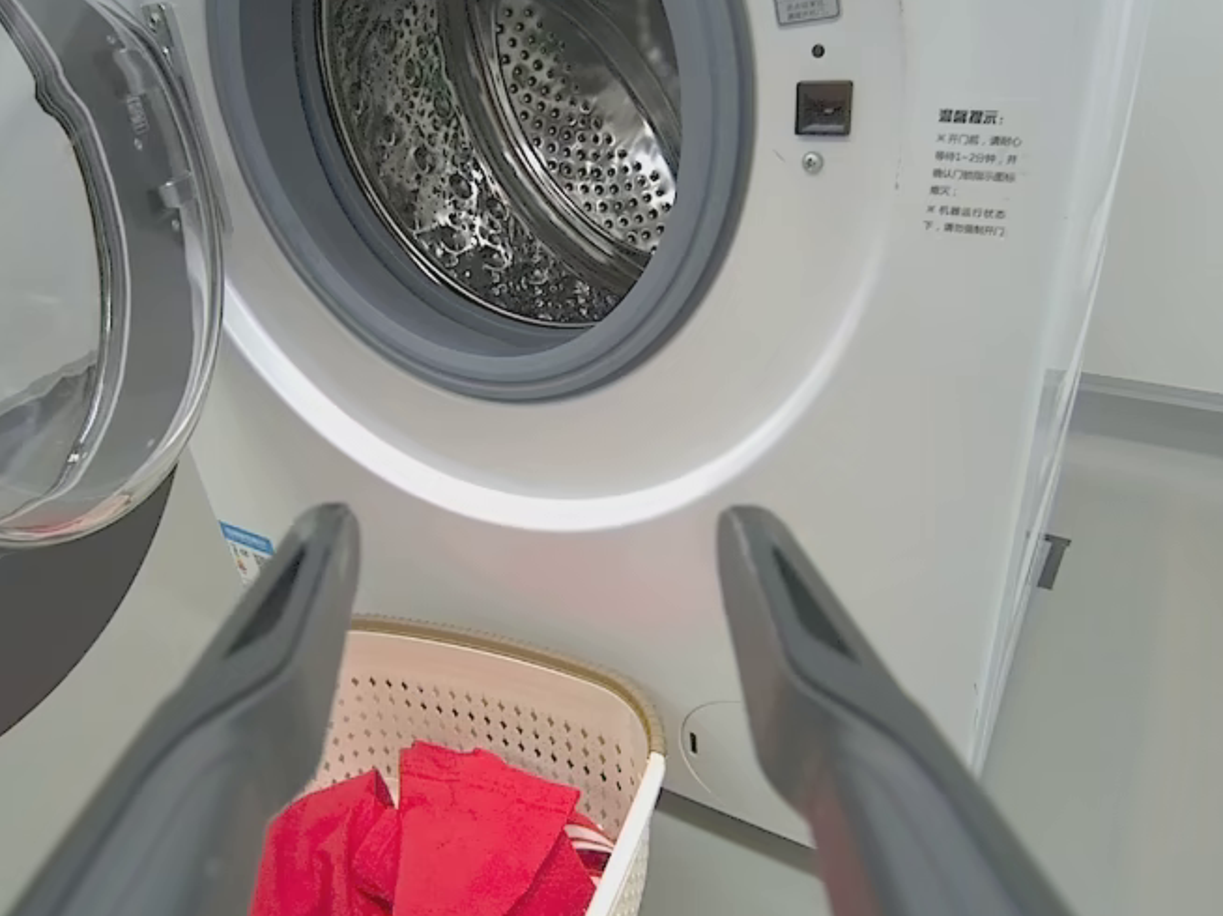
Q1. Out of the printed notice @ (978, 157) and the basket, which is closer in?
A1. The printed notice

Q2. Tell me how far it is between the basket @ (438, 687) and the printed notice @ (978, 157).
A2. About 41.7 cm

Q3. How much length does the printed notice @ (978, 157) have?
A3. About 4.4 cm

